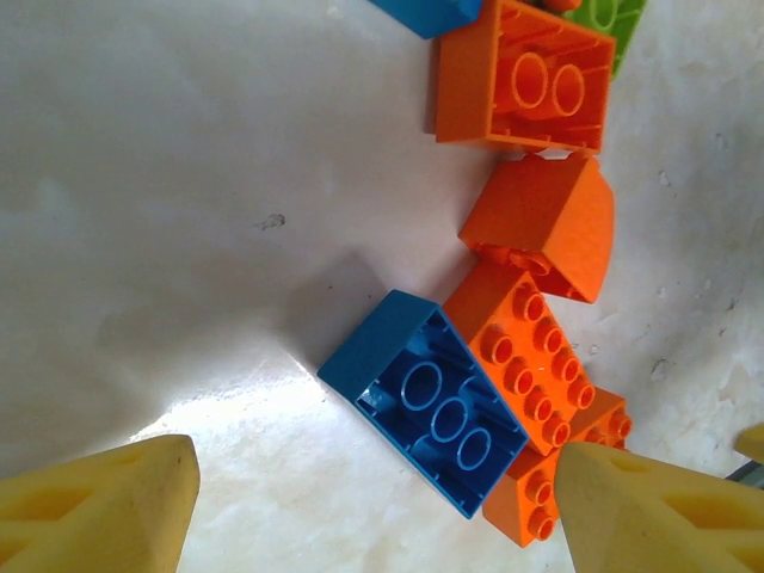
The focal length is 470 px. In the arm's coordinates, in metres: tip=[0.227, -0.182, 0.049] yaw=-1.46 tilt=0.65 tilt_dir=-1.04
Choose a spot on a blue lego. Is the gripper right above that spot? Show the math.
Blue lego: at (404, 369)
Going straight down, the gripper lands at: (295, 395)
Error right in the picture: about 0.020 m
Error up in the picture: about 0.009 m
Picture right, in the arm's axes = (cos(yaw), sin(yaw)) = (cos(-1.46), sin(-1.46)) = (0.111, -0.994)
Picture up, in the arm's axes = (-sin(yaw), cos(yaw)) = (0.994, 0.111)
Move = error right * picture right + error up * picture up = 0.020 * (0.111, -0.994) + 0.009 * (0.994, 0.111) = (0.011, -0.019) m
Goal = tip + move = (0.227, -0.182) + (0.011, -0.019) = (0.238, -0.201) m
Distance to move = sqrt(0.011^2 + (-0.019)^2) = 0.022 m
Lined up (within 0.02 m)? 0.022 >= 0.02, so no
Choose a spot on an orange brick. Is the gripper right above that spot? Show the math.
Orange brick: at (497, 309)
Going straight down, the gripper lands at: (295, 395)
Error right in the picture: about 0.054 m
Error up in the picture: about 0.019 m
Picture right, in the arm's axes = (cos(yaw), sin(yaw)) = (cos(-1.46), sin(-1.46)) = (0.111, -0.994)
Picture up, in the arm's axes = (-sin(yaw), cos(yaw)) = (0.994, 0.111)
Move = error right * picture right + error up * picture up = 0.054 * (0.111, -0.994) + 0.019 * (0.994, 0.111) = (0.025, -0.052) m
Goal = tip + move = (0.227, -0.182) + (0.025, -0.052) = (0.252, -0.234) m
Distance to move = sqrt(0.025^2 + (-0.052)^2) = 0.058 m
Lined up (within 0.02 m)? 0.058 >= 0.02, so no
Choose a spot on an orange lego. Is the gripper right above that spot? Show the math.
Orange lego: at (523, 80)
Going straight down, the gripper lands at: (295, 395)
Error right in the picture: about 0.055 m
Error up in the picture: about 0.080 m
Picture right, in the arm's axes = (cos(yaw), sin(yaw)) = (cos(-1.46), sin(-1.46)) = (0.111, -0.994)
Picture up, in the arm's axes = (-sin(yaw), cos(yaw)) = (0.994, 0.111)
Move = error right * picture right + error up * picture up = 0.055 * (0.111, -0.994) + 0.080 * (0.994, 0.111) = (0.086, -0.046) m
Goal = tip + move = (0.227, -0.182) + (0.086, -0.046) = (0.313, -0.228) m
Distance to move = sqrt(0.086^2 + (-0.046)^2) = 0.098 m
Lined up (within 0.02 m)? 0.098 >= 0.02, so no
